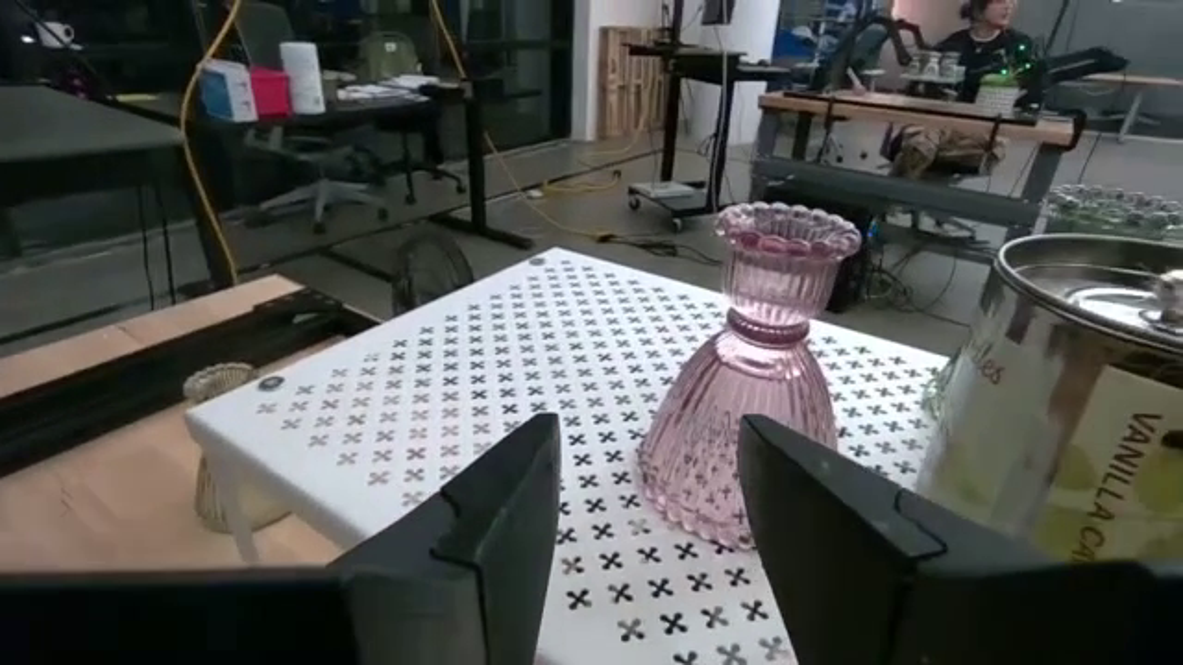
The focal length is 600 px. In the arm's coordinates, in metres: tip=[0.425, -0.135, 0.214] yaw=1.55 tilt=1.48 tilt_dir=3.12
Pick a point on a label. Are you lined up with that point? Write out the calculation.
Label: pixel (1121, 455)
Where the gripper would land if it went straight down: below the image
Gap right in the image ≈ 0.095 m
Gap up in the image ≈ 0.008 m
Image right, in the arm's axes = (cos(yaw), sin(yaw)) = (cos(1.55), sin(1.55)) = (0.021, 1.000)
Image up, in the arm's axes = (-sin(yaw), cos(yaw)) = (-1.000, 0.021)
Move = gap right × image right + gap up × image up = 0.095 × (0.021, 1.000) + 0.008 × (-1.000, 0.021) = (-0.006, 0.095) m
Goal = tip + move = (0.425, -0.135) + (-0.006, 0.095) = (0.419, -0.040) m
Distance to move = √((-0.006)² + 0.095²) = 0.095 m
Lined up (within 0.02 m)? 0.095 ≥ 0.02, so no
